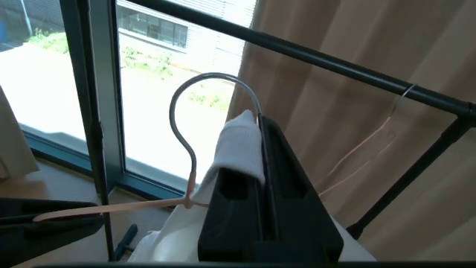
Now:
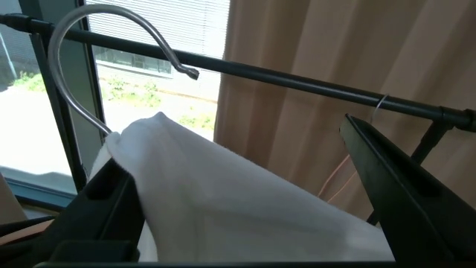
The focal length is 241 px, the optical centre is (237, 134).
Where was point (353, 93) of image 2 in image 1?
[381, 79]
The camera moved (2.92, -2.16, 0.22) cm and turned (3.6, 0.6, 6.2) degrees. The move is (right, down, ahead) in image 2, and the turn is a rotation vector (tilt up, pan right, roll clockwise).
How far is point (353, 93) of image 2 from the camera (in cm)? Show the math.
Same point in image 1: (381, 79)
Lens distortion: small
Corrected for the turn = (381, 79) rotated by (-3.6, -0.6, -6.2) degrees = (370, 80)
Disparity in x = 370 - 353 = 17 px
Pixels from centre = 370 - 237 = 133 px
Depth = (focal length * move right - pixels from centre * move ahead) / disparity = (241 * 2.92 - 133 * 0.22) / 17 = (703.72 - 29.26) / 17 = 674.46 / 17 = 39.7 cm
